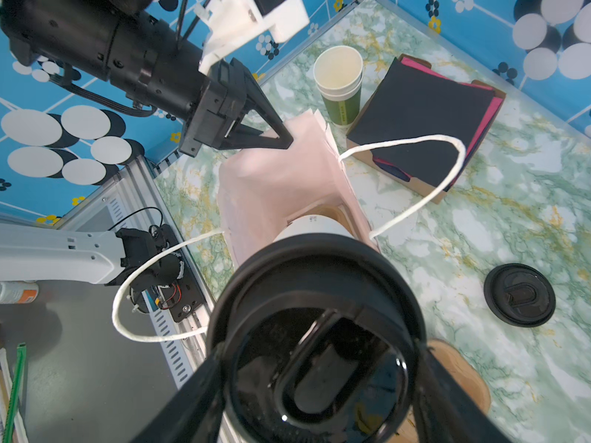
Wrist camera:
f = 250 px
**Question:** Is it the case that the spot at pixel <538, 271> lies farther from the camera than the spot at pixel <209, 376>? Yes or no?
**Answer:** yes

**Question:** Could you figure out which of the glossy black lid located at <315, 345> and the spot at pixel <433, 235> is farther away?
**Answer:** spot at pixel <433, 235>

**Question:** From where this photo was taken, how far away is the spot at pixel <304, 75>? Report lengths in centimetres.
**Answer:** 60.0

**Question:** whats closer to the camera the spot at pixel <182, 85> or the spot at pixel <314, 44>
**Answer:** spot at pixel <182, 85>

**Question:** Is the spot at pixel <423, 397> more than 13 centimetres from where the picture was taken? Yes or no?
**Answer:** no

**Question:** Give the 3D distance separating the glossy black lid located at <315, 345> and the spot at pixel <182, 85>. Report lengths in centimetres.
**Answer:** 21.0

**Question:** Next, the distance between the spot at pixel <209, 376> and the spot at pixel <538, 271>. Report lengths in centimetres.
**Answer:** 49.4

